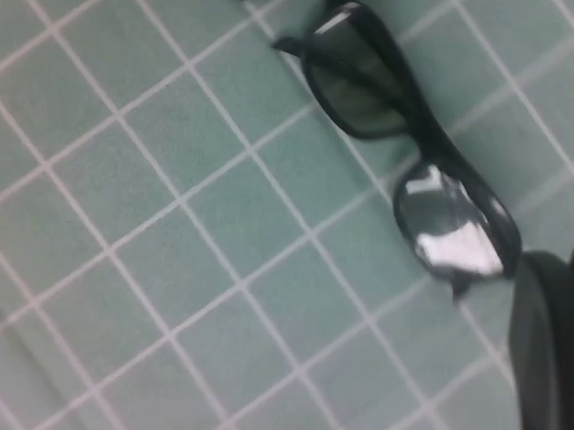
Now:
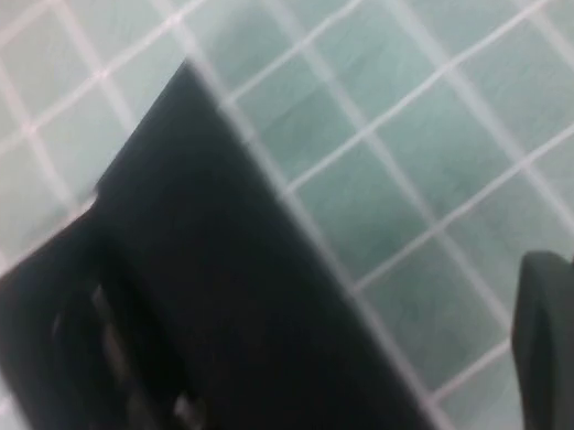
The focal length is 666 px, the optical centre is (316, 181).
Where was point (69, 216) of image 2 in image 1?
out of view
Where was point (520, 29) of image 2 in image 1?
out of view
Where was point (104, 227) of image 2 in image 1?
out of view
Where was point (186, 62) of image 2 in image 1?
out of view
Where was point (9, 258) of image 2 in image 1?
out of view
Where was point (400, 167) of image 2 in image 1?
out of view
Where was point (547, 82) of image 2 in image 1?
out of view
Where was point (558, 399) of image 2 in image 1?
on the gripper
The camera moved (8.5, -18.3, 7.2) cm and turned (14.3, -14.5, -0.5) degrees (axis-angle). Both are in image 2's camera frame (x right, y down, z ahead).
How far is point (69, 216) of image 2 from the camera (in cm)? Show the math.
Same point in image 1: out of view, so can't triangulate
Depth by eye ≈ 30.4 cm
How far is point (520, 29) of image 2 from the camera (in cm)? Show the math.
Same point in image 1: out of view, so can't triangulate
Depth by eye ≈ 28.4 cm
